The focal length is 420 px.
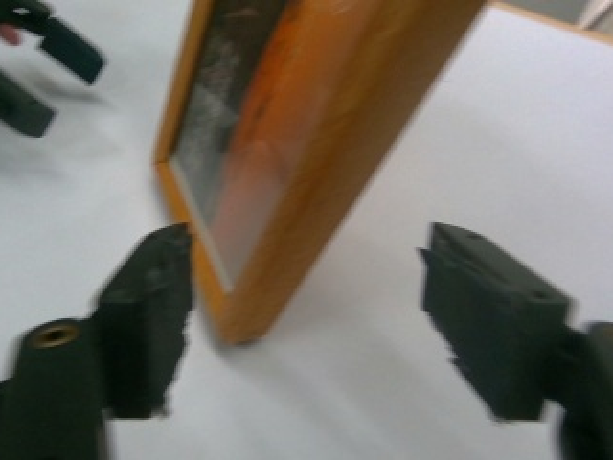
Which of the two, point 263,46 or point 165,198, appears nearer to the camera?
point 263,46

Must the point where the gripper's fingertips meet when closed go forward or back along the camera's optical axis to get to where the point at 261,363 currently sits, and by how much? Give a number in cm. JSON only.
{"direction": "forward", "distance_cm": 5.9}

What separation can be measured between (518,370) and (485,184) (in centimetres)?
18.7

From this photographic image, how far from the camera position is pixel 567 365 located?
6.9cm

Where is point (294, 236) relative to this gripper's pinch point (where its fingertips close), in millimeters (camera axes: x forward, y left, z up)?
(24, 4, 4)

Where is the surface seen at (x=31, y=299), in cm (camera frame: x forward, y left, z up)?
(18.5, 12.9, -3.3)

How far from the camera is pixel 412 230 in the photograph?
219mm

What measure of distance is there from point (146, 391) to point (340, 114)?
0.083 meters

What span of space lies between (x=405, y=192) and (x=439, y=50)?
132 millimetres

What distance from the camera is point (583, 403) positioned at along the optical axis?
6.4 cm

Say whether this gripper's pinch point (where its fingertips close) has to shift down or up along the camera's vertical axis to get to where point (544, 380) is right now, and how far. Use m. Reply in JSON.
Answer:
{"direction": "down", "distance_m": 0.019}

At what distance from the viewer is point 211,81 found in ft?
0.610

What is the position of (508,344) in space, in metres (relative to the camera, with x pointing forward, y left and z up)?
(0.073, -0.034, -0.019)

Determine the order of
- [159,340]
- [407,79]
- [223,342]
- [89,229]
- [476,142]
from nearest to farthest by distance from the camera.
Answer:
[159,340] → [407,79] → [223,342] → [89,229] → [476,142]

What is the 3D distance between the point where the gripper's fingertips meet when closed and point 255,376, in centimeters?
7.9

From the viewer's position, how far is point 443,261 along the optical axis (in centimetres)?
9.0

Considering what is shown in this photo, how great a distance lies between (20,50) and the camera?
0.314 meters

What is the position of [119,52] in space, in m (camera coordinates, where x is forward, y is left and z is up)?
(0.319, 0.149, 0.141)

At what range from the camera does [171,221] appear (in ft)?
0.714

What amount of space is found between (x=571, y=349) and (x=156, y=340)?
0.069 m

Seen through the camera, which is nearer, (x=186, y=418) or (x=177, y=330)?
(x=177, y=330)

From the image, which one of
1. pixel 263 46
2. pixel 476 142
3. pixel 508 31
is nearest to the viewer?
pixel 263 46

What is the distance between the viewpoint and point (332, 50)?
0.122 metres

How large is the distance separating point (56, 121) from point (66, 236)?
0.339 ft

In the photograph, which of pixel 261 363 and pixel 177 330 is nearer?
pixel 177 330

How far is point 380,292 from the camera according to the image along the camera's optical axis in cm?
19.5

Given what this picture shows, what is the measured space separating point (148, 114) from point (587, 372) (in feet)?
0.903
